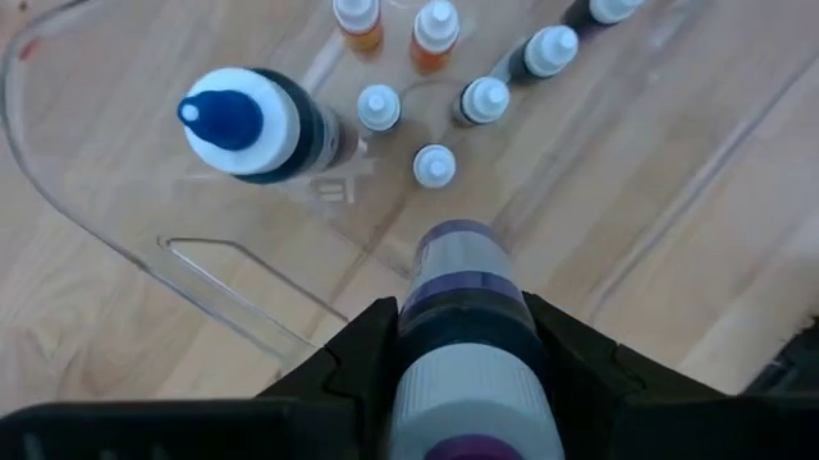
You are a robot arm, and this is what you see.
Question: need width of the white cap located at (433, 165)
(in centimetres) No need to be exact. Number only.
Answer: 2

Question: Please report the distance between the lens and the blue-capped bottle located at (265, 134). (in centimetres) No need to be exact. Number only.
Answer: 11

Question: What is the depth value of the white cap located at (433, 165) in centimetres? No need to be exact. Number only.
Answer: 18

